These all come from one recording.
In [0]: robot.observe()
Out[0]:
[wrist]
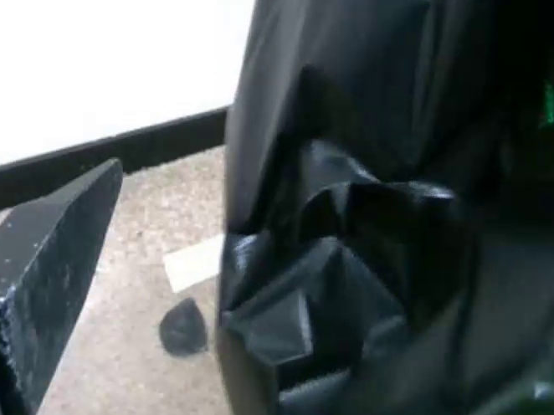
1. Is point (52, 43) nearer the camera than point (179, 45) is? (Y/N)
Y
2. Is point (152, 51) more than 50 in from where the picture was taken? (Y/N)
N
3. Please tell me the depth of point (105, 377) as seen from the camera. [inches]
approx. 16.7 in
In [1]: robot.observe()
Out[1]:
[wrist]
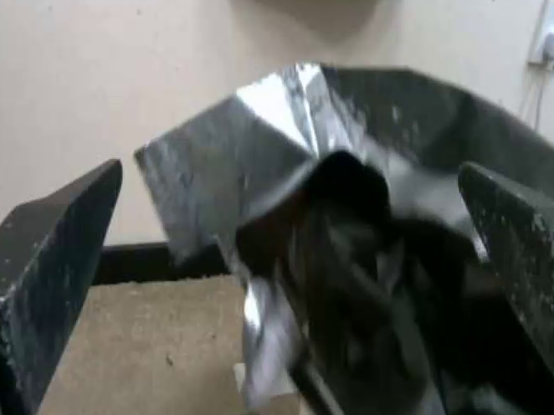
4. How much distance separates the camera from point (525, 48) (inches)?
approx. 32.3 in
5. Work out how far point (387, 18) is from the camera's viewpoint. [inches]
approx. 29.0 in
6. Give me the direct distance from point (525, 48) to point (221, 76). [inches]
approx. 23.9 in
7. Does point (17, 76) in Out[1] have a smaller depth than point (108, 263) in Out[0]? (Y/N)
N
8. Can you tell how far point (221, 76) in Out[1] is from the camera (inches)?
approx. 28.1 in
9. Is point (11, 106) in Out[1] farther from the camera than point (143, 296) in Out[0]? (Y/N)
Y
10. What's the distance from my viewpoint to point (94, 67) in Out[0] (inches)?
approx. 21.7 in
